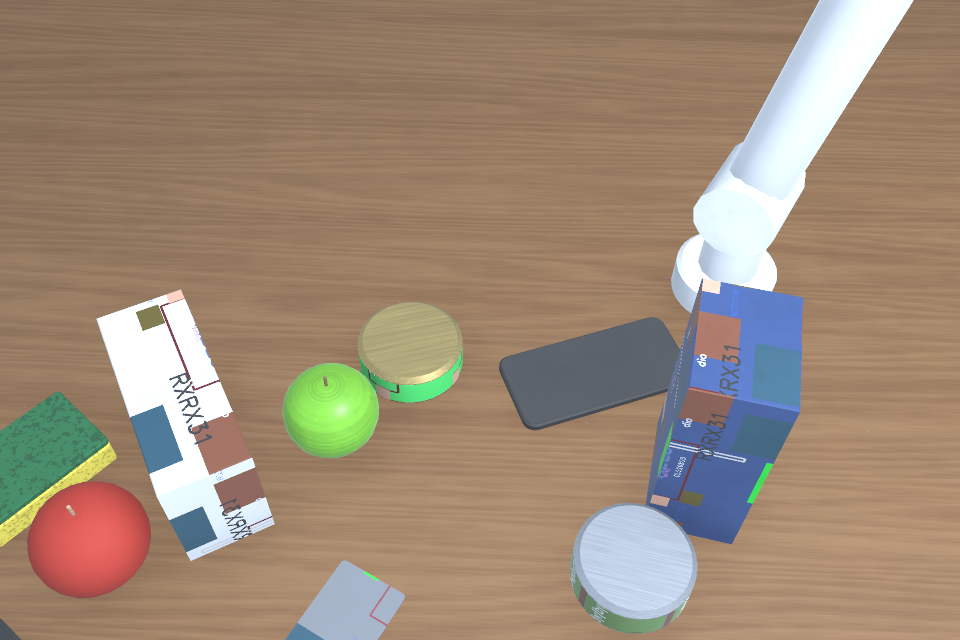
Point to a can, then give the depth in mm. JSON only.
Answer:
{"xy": [633, 568], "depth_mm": 625}

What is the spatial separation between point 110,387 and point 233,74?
422 mm

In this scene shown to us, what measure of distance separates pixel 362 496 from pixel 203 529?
0.118m

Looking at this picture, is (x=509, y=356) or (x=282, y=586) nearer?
(x=282, y=586)

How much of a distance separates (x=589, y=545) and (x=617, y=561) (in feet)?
0.071

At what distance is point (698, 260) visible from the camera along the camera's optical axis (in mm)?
805

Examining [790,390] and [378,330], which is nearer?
[790,390]

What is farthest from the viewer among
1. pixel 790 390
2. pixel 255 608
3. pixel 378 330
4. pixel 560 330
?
pixel 560 330

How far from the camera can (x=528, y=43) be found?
1066mm

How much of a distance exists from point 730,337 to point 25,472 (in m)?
0.506

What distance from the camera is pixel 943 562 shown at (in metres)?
0.670

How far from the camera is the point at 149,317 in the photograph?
67.7 centimetres

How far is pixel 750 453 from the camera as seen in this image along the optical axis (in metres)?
0.582

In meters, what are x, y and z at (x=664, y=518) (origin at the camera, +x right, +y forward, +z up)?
(0.130, 0.649, -0.140)

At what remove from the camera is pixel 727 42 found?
1.074 meters

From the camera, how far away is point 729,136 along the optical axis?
967 millimetres

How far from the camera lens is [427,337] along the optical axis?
74.8 cm

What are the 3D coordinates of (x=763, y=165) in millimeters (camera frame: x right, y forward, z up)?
(211, 685, 115)
